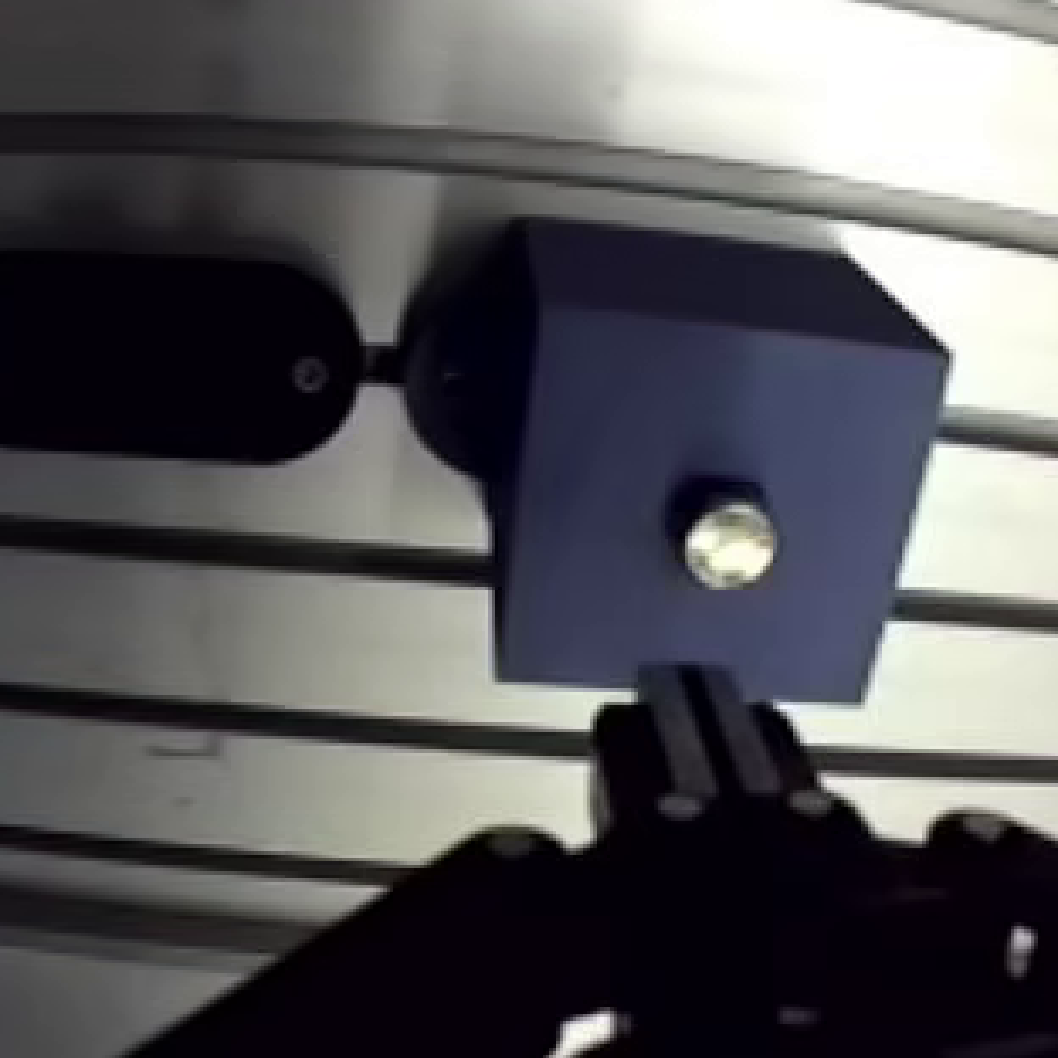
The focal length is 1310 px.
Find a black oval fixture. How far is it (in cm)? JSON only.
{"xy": [93, 354], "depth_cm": 27.7}
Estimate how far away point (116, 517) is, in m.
0.309
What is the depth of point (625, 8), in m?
0.251
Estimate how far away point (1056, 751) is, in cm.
34.3
